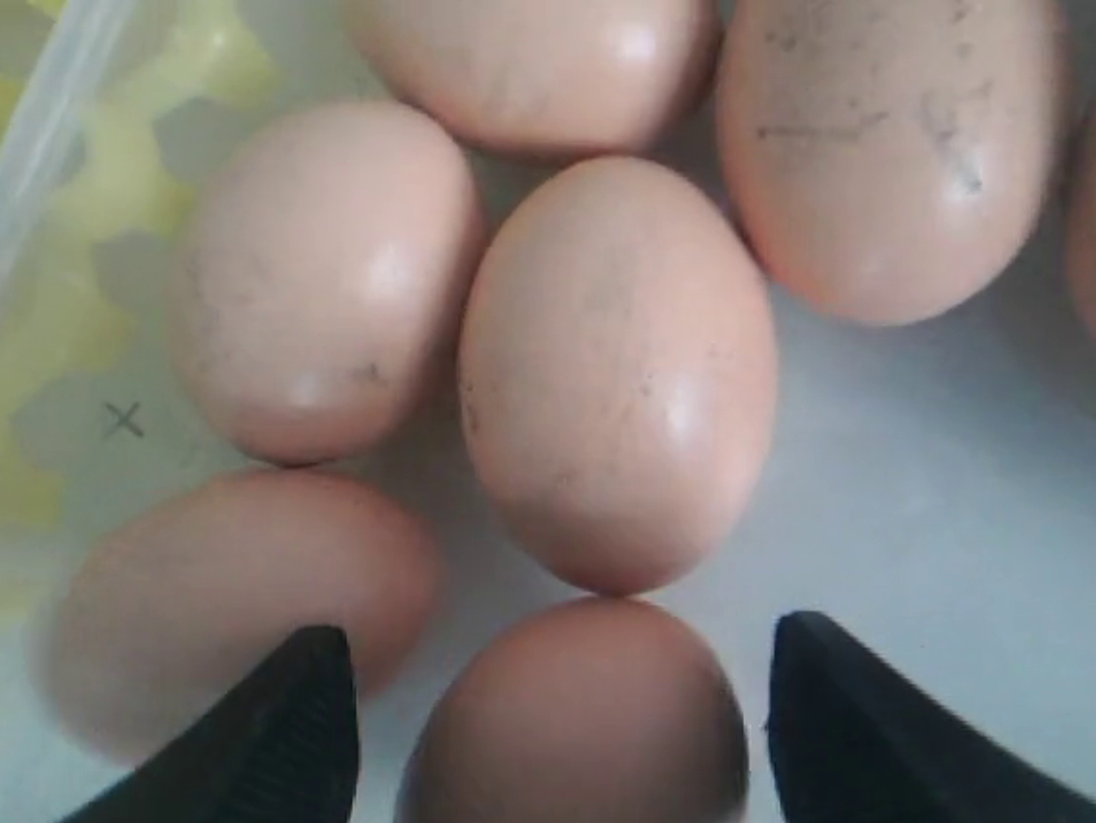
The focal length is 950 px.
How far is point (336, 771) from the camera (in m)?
0.109
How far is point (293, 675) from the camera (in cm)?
10.0
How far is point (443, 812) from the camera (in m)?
0.105
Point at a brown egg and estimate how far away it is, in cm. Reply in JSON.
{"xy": [574, 795], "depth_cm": 10.0}
